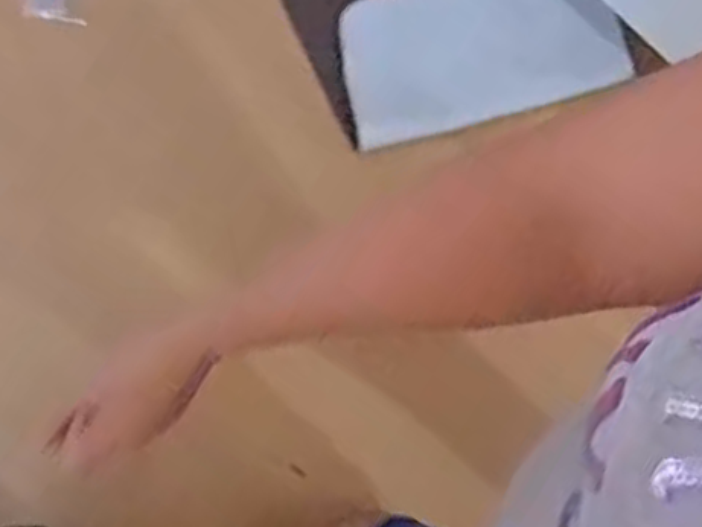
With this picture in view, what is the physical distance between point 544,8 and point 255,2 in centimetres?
40.6

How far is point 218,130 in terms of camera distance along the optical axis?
134.1 cm

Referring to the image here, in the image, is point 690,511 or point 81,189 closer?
point 690,511

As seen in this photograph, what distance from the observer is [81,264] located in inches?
51.41

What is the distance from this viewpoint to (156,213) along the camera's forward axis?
4.336 ft

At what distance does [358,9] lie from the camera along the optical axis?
4.491ft

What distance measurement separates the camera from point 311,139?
1.35 meters

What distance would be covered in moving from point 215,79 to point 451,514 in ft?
2.18

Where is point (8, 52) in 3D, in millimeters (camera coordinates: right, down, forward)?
(-501, -307, 1330)

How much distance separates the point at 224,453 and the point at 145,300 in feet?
0.76

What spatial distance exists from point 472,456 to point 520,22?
59.5 centimetres

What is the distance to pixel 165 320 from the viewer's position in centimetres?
130.0

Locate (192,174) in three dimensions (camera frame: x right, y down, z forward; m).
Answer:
(-0.227, -0.127, 1.336)

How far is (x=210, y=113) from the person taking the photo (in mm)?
1341

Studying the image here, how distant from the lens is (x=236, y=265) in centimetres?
132.2

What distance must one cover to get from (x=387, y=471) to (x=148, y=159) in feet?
1.76

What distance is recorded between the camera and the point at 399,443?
126.8 cm

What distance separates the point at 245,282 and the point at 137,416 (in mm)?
232

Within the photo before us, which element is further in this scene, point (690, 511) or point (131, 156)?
point (131, 156)

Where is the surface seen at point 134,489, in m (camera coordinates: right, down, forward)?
(-0.283, 0.293, 1.238)

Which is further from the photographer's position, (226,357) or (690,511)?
(226,357)
